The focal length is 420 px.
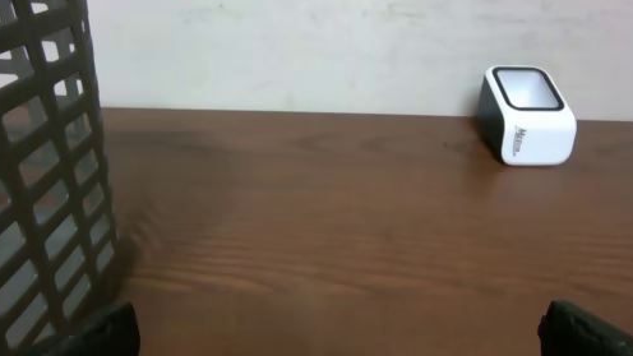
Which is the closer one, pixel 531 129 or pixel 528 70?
pixel 531 129

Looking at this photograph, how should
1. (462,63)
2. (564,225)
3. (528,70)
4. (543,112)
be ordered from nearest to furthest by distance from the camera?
(564,225) < (543,112) < (528,70) < (462,63)

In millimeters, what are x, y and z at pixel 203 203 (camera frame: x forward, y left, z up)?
(421, 112, -25)

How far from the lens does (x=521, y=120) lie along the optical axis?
1.511ft

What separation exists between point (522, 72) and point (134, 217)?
484 mm

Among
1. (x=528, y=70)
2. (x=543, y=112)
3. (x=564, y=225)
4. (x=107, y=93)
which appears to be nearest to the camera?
(x=564, y=225)

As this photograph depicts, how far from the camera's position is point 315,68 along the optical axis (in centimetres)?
59.0

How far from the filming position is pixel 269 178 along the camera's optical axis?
46.2cm

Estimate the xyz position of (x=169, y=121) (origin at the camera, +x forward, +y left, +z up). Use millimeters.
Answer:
(588, 204, 78)

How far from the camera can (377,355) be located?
274 mm

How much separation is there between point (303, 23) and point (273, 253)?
33.8 cm

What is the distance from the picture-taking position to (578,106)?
60.4 cm

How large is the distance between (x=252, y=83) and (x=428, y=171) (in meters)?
0.29

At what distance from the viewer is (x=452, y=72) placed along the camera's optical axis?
585mm

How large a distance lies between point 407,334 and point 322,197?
17.9 centimetres

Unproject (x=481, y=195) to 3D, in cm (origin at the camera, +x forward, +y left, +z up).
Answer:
(43.0, -17.5, -1.9)

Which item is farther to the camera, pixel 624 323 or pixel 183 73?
pixel 183 73

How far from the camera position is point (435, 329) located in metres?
0.29

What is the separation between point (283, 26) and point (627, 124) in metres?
0.53

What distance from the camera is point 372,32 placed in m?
0.56

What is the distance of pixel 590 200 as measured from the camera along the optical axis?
423 mm

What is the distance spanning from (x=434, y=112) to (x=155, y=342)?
0.49 m

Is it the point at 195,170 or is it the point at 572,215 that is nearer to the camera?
the point at 572,215
